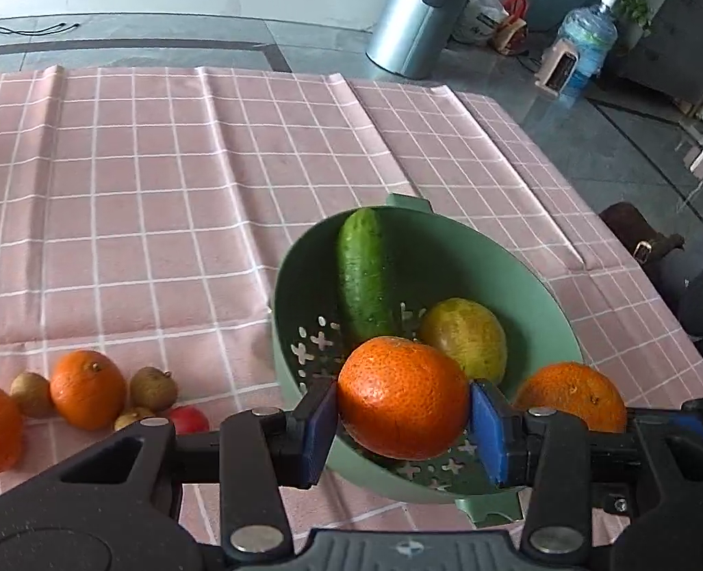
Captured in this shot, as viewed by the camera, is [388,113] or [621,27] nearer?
[388,113]

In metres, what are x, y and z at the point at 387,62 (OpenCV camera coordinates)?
(0.107, -0.748, 1.599)

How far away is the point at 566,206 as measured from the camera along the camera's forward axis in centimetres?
58.6

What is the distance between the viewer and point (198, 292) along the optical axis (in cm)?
34.2

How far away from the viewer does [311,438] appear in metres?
0.111

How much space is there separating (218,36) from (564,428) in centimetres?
163.7

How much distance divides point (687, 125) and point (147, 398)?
3.699 m

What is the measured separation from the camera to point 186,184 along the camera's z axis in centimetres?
40.5

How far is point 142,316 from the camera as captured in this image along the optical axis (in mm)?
315

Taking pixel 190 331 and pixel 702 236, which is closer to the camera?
pixel 190 331

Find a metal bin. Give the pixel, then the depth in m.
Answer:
[417, 15], 1.452 m

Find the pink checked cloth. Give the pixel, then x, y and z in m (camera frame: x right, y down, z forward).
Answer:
(133, 196), at (-0.176, -0.069, 0.379)

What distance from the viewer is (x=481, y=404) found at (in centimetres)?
13.0

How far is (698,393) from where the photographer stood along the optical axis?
0.439m

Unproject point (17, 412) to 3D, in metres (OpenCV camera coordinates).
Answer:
(-0.179, 0.067, 0.222)

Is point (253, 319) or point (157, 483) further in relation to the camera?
point (253, 319)

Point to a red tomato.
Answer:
(191, 420)

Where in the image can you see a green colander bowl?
[297, 292]

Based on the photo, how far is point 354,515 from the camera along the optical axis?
27.7 centimetres

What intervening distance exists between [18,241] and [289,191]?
233 mm

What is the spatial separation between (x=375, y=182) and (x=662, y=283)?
20.40 inches
